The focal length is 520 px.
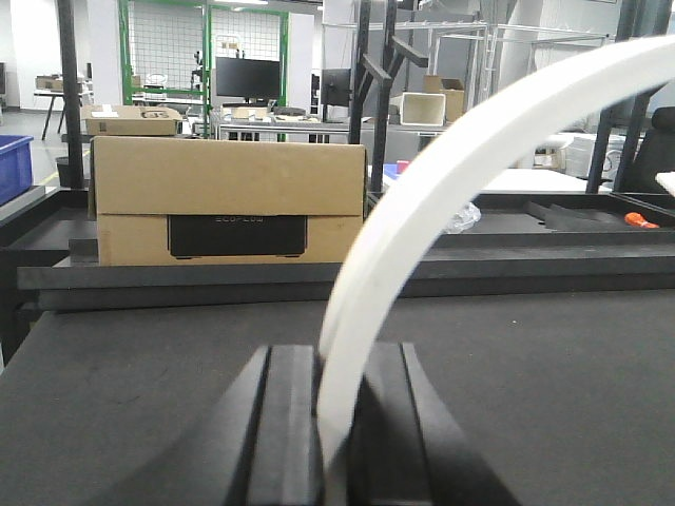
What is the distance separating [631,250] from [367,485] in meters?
1.540

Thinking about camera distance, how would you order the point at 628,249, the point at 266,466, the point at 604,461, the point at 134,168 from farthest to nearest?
the point at 628,249
the point at 134,168
the point at 604,461
the point at 266,466

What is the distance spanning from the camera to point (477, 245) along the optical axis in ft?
4.466

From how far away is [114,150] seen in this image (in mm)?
885

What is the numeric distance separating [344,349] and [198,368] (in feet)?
2.355

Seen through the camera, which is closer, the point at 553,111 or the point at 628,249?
the point at 553,111

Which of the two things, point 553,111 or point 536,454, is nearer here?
point 553,111

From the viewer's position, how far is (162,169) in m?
0.905

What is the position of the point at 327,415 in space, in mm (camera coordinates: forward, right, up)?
(86, 0, -31)

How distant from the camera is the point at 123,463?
0.571 m

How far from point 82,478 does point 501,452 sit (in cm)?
46.7

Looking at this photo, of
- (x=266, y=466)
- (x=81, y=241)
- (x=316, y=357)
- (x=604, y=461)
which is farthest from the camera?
(x=81, y=241)

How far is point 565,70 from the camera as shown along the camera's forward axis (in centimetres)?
8.3

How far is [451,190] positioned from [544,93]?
0.065 ft

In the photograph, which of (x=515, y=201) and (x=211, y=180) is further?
(x=515, y=201)

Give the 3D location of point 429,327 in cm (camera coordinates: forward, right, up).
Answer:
(92.6, 18.5, -17.2)

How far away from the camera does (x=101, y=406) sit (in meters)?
0.665

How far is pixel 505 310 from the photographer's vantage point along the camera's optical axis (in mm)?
1015

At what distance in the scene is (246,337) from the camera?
0.851 meters

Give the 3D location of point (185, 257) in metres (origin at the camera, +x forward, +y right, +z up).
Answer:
(0.946, -0.253, -0.050)

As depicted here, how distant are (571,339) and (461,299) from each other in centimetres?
21.1

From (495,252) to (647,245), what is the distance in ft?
1.529

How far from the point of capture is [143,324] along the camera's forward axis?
87.9 cm
